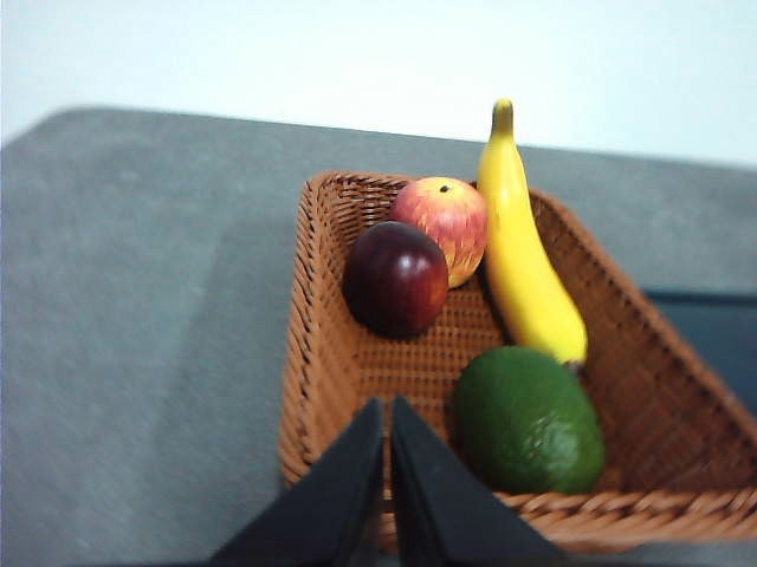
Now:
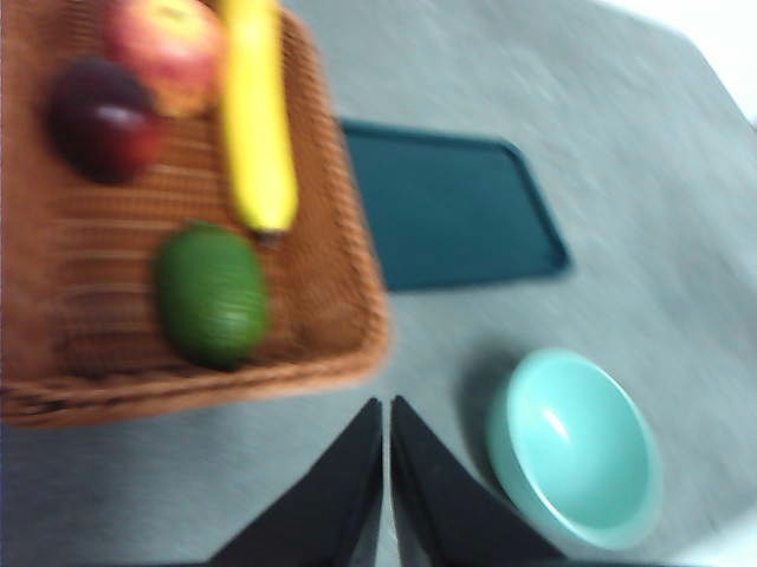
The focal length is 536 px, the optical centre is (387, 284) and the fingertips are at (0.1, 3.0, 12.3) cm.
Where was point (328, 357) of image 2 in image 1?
[708, 493]
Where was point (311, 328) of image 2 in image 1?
[653, 474]
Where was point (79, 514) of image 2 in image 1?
out of view
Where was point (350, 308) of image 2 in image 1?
[715, 440]
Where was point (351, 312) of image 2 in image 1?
[719, 444]
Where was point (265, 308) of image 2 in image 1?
[596, 432]
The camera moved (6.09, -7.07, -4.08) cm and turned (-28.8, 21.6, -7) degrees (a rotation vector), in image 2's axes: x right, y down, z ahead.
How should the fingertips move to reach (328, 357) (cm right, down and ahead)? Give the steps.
In image 1: (708, 493)
Lens distortion: small
Corrected for the turn = (708, 493) rotated by (28.8, -21.6, 7) degrees = (454, 223)
Shift in y = 223 - 357 = -134 px
Pixels from centre = 223 - 284 = -61 px
Depth = (focal length * move down - pixels from centre * move ahead) / shift = (536 * (-7.07) - (-61) * (-4.08)) / (-134) = (-3789.52 - 248.88) / (-134) = -4038.4 / (-134) = 30.1 cm
Right of the camera = (x - centre x) * depth / focal length = (328 - 387) * 30.1 / 536 = -3.3 cm
Down from the camera = (y - centre y) * depth / focal length = (357 - 284) * 30.1 / 536 = 4.1 cm
Offset = (right, down, depth) - fingertips = (-3.3, 4.1, 30.1) - (0.1, 3.0, 12.3) = (-3.4, 1.1, 17.8) cm
If I closed now, would that point be between the fingertips? no
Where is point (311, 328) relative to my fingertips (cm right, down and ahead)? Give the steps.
In image 1: (653, 474)
Lens distortion: small
Corrected for the turn = (653, 474) rotated by (28.8, -21.6, 7) degrees = (416, 205)
Shift in y = 205 - 328 = -123 px
Pixels from centre = 205 - 284 = -79 px
Depth = (focal length * move down - pixels from centre * move ahead) / shift = (536 * (-7.07) - (-79) * (-4.08)) / (-123) = (-3789.52 - 322.32) / (-123) = -4111.84 / (-123) = 33.4 cm
Right of the camera = (x - centre x) * depth / focal length = (311 - 387) * 33.4 / 536 = -4.7 cm
Down from the camera = (y - centre y) * depth / focal length = (328 - 284) * 33.4 / 536 = 2.7 cm
Offset = (right, down, depth) - fingertips = (-4.7, 2.7, 33.4) - (0.1, 3.0, 12.3) = (-4.8, -0.3, 21.1) cm
If I closed now, would that point be between the fingertips? no
